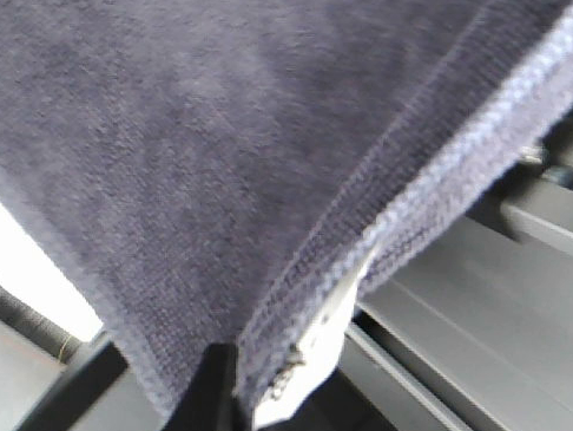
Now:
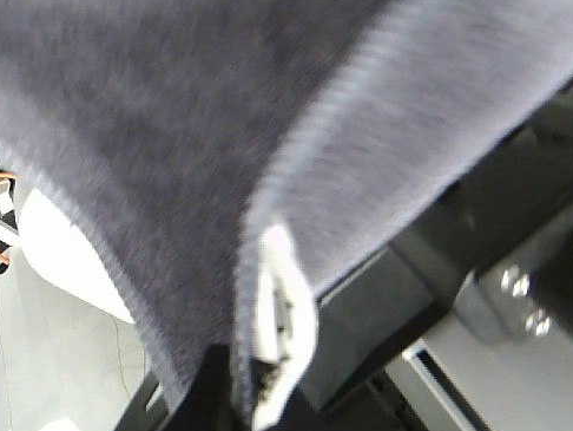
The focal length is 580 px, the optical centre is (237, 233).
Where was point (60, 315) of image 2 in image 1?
[22, 386]
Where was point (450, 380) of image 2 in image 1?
[374, 323]
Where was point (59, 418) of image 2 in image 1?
out of view
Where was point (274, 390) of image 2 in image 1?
on the gripper
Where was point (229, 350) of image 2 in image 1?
on the gripper
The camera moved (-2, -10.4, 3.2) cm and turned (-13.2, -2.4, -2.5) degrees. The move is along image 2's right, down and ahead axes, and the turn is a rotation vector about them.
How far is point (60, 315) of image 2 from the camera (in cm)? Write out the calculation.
Same point in image 1: (22, 386)
Lens distortion: small
With the camera's turn undone = (22, 386) rotated by (13.2, 2.4, 2.5) degrees = (52, 239)
Parallax in y = 239 - 315 = -76 px
Pixels from centre = 239 - 233 = 6 px
Depth = (focal length × move down - pixels from centre × move ahead) / parallax = (580 × (-10.4) - 6 × 3.2) / (-76) = (-6032 - 19.2) / (-76) = -6051.2 / (-76) = 79.6 cm
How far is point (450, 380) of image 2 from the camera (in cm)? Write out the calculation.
Same point in image 1: (374, 323)
Lens distortion: small
With the camera's turn undone = (374, 323) rotated by (13.2, 2.4, 2.5) degrees = (397, 195)
Parallax in y = 195 - 380 = -185 px
Pixels from centre = 195 - 233 = -38 px
Depth = (focal length × move down - pixels from centre × move ahead) / parallax = (580 × (-10.4) - (-38) × 3.2) / (-185) = (-6032 - (-121.6)) / (-185) = -5910.4 / (-185) = 31.9 cm
